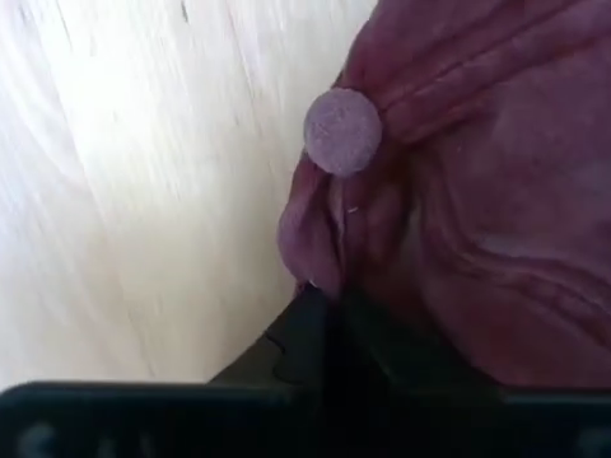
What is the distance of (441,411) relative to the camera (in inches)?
1.88

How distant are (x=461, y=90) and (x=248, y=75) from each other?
0.151ft

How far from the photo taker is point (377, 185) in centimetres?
9.6

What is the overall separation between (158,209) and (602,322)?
3.97 inches

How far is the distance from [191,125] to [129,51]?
20 millimetres

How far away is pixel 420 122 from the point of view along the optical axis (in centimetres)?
9.3

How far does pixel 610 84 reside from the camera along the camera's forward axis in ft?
0.276

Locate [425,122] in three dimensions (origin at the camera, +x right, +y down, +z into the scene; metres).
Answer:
(0.027, -0.024, 0.093)

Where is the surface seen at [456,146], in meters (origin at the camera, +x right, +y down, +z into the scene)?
(0.034, -0.019, 0.094)

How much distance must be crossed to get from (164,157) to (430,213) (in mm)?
62

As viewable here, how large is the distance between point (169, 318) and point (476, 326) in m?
0.072

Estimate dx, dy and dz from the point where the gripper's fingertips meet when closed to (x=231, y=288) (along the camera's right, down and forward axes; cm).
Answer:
(-2.3, -0.7, -1.8)

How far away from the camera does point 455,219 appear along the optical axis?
9.7 centimetres

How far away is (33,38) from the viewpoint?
0.084m

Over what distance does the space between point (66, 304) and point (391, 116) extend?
8.5 cm

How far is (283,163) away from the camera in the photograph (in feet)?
0.295

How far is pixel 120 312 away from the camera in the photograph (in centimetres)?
9.2

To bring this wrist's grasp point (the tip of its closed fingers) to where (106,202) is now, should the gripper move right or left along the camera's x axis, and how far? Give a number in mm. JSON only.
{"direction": "left", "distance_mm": 50}

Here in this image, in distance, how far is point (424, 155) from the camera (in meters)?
0.096

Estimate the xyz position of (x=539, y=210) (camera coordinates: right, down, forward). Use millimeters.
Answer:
(51, -4, 91)

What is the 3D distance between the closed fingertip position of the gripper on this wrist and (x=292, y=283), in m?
0.019
